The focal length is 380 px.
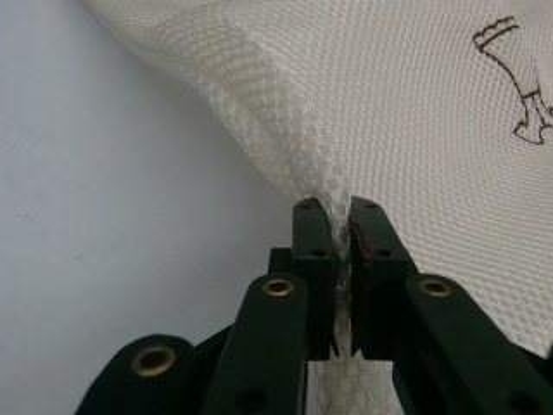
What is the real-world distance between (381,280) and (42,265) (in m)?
0.14

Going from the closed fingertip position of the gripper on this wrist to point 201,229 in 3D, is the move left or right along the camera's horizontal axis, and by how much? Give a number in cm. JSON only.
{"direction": "left", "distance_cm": 5.1}

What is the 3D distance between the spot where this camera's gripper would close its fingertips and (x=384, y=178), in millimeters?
67

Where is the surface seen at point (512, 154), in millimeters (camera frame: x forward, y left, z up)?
(189, -124, 28)

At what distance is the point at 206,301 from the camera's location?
160mm

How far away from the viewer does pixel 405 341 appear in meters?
0.07

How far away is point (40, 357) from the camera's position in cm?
14.4

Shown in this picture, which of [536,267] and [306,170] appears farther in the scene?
[536,267]

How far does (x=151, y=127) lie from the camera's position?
20.3cm

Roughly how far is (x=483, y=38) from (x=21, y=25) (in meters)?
0.27

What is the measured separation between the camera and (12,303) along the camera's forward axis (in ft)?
0.50

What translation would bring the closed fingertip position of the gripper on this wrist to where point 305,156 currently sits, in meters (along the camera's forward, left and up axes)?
(-0.004, 0.008, 0.022)

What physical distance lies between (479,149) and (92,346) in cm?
19.7

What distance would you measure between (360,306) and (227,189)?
0.12 meters

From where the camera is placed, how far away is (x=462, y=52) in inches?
7.60

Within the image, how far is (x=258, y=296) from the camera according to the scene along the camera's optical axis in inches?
2.77

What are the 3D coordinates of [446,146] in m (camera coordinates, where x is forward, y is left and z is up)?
(0.181, -0.085, 0.030)

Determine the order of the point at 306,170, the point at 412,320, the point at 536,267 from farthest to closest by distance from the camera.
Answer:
the point at 536,267 → the point at 306,170 → the point at 412,320

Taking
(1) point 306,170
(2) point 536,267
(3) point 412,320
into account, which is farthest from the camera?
(2) point 536,267

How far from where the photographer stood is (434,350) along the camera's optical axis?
5.9 cm

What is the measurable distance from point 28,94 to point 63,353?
140mm

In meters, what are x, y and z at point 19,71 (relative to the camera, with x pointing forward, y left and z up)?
(0.212, 0.140, 0.074)

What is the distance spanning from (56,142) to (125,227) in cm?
6.1

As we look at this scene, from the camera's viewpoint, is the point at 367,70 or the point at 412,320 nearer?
the point at 412,320

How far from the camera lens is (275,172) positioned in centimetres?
12.5

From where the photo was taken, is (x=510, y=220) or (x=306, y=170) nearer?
(x=306, y=170)

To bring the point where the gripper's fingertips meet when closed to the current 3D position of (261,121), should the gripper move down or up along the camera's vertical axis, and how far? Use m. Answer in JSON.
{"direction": "up", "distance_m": 0.035}
